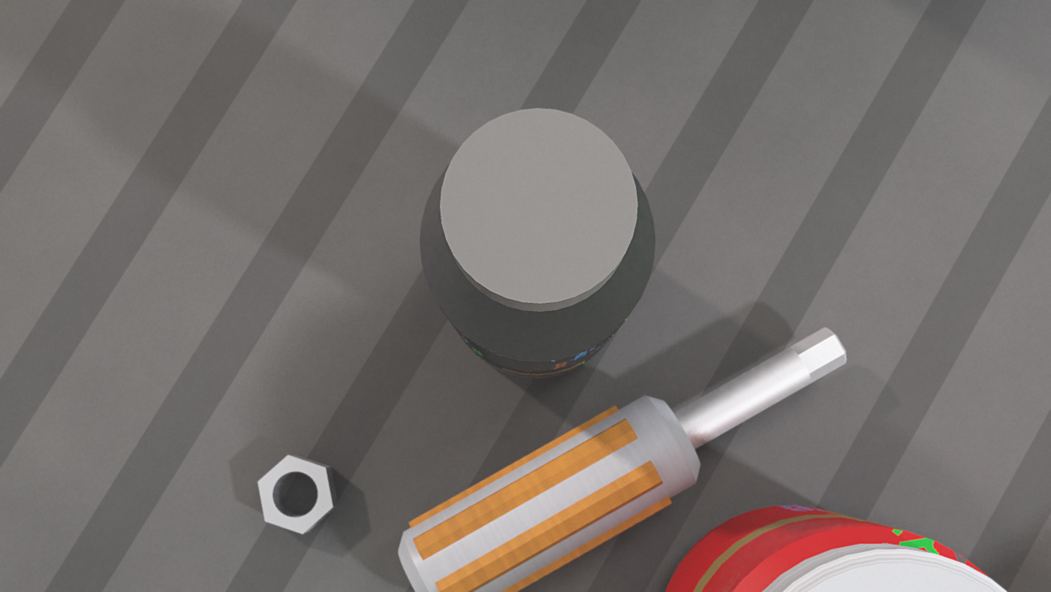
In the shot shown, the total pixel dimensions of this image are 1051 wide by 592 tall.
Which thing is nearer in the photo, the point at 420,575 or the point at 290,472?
the point at 420,575

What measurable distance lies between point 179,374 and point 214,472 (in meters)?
0.025

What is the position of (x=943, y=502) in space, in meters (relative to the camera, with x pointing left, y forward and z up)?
(-0.099, 0.307, -0.049)

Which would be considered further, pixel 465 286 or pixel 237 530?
pixel 237 530

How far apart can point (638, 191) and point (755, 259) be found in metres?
0.093

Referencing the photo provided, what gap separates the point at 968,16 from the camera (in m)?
0.319

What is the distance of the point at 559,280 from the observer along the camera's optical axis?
194mm

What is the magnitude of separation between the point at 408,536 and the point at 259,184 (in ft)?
0.308

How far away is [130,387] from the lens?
310 mm

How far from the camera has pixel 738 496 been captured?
0.307 m

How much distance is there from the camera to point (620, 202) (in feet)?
0.642

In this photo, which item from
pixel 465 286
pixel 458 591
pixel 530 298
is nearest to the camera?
pixel 530 298

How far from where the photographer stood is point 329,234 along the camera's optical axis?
31.4cm

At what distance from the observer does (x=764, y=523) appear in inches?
10.63

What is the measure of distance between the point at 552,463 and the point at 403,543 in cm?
3.8

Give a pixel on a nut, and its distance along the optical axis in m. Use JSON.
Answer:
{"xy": [275, 502], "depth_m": 0.300}

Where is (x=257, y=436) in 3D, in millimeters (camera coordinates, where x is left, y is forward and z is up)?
(64, 309, -34)

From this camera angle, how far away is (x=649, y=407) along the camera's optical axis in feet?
0.950
